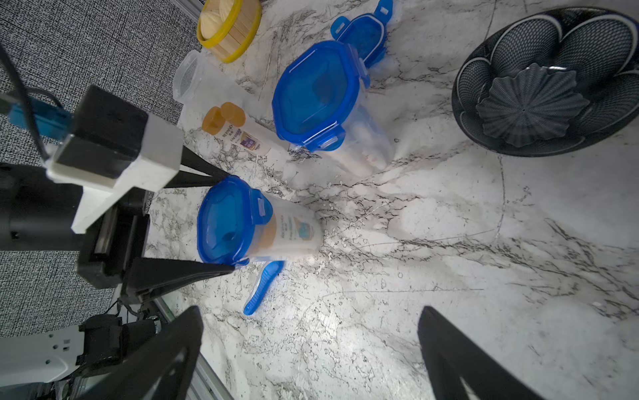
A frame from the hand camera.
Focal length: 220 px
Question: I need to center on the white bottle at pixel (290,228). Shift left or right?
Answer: left

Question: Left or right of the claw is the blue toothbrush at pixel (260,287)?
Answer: left

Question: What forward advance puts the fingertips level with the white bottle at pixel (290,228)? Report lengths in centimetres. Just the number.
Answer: 15

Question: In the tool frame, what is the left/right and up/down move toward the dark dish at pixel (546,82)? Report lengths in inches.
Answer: 8 right; 3 up

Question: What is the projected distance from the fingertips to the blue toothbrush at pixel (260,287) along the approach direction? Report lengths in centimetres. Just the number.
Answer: 19

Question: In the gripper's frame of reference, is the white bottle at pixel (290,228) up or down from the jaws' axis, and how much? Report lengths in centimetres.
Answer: 6 down

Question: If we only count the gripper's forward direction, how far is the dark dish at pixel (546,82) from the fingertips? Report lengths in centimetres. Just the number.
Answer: 16

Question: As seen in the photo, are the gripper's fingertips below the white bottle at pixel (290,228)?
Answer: yes

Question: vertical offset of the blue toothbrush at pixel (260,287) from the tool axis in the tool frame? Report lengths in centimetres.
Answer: 19 down

